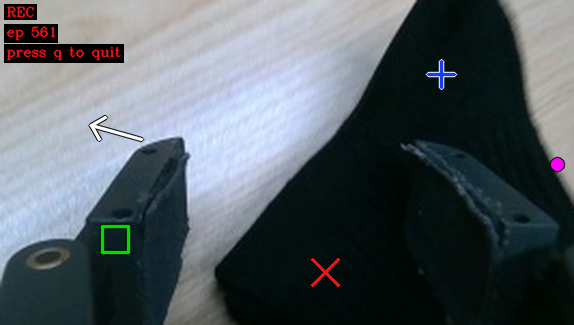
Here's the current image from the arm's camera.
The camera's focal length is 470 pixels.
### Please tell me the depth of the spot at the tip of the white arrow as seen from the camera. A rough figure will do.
11 cm

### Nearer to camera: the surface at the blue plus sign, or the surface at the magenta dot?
The surface at the blue plus sign

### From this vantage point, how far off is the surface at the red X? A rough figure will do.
10 cm

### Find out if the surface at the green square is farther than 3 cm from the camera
Yes

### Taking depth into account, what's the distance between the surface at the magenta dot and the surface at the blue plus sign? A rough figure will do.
5 cm

